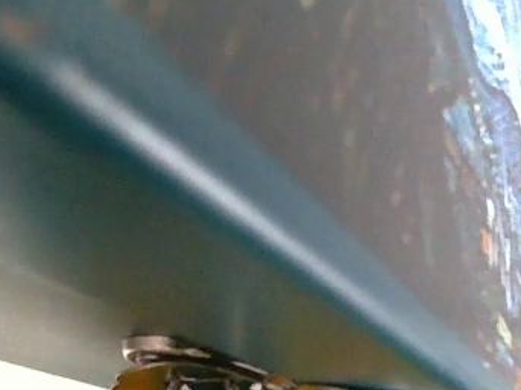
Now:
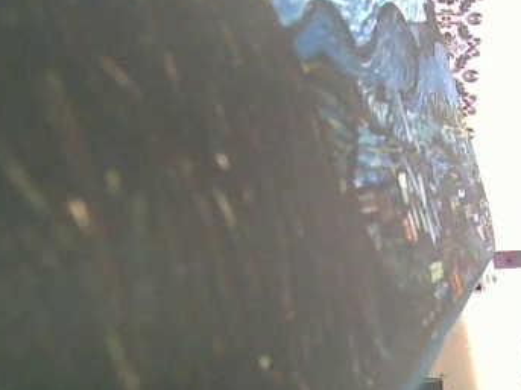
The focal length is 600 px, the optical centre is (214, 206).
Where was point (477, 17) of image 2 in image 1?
out of view
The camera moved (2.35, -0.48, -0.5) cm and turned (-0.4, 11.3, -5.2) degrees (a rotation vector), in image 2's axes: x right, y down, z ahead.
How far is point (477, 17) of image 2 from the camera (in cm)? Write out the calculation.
Match in image 1: out of view, so can't triangulate
Estimated depth: about 60.9 cm
